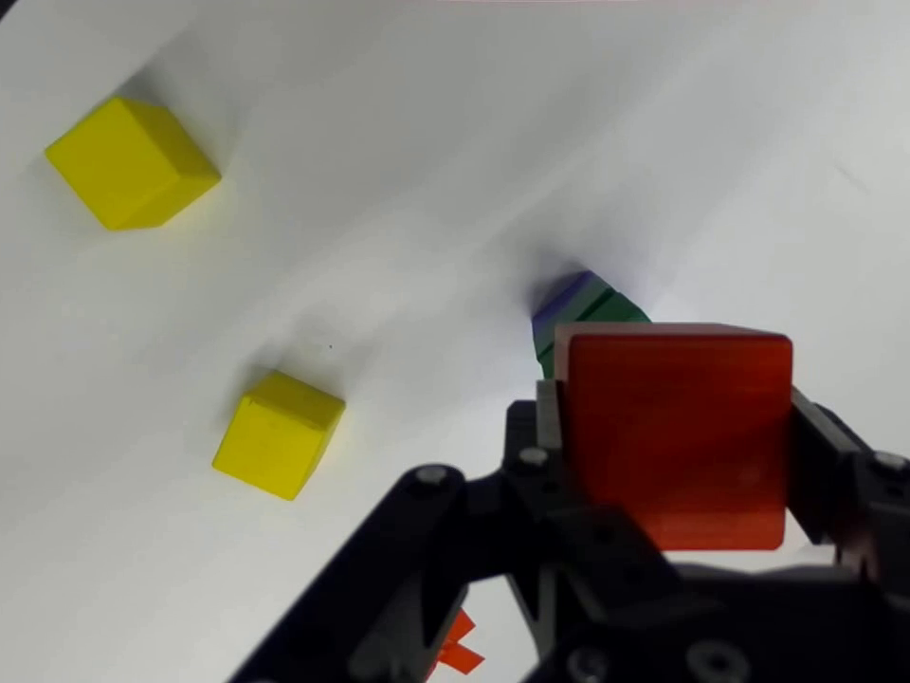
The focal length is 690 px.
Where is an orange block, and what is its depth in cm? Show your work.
Pixel: (681, 437)
Edge pixels: (674, 326), (674, 550)
Span in pixels = 550 − 326 = 224 px
True span ≈ 5.0 cm
Depth = focal length × true span / span in pixels = 690 × 5.0 / 224 = 15.4 cm
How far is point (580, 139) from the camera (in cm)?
39.5
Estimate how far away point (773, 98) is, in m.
0.397
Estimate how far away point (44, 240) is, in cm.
39.5
